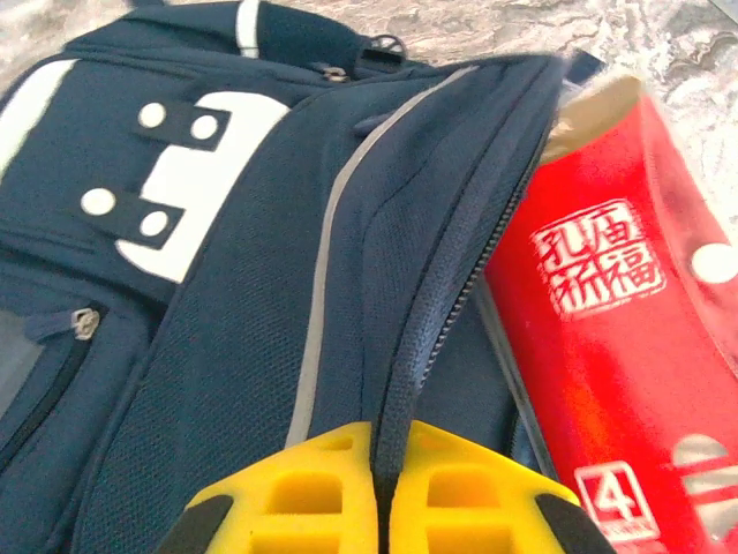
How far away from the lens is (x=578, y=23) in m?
0.387

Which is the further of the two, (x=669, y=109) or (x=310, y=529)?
(x=669, y=109)

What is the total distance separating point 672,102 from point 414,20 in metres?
0.223

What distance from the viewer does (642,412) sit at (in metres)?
0.116

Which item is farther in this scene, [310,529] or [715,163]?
[715,163]

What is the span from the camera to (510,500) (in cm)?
6.0

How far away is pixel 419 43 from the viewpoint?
1.233ft

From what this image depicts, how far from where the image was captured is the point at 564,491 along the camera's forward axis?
62mm

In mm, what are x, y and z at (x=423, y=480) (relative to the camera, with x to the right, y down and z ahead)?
(9, 31, 68)

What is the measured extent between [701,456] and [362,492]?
0.094 m

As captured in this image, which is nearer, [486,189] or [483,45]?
[486,189]

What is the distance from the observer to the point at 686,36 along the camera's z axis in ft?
1.264

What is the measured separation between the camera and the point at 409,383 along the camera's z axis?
0.239 ft

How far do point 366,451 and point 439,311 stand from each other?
0.087 ft

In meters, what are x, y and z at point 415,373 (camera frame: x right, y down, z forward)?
(0.008, 0.016, 0.073)

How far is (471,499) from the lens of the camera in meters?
0.070

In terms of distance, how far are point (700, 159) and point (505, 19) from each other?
19.6 cm
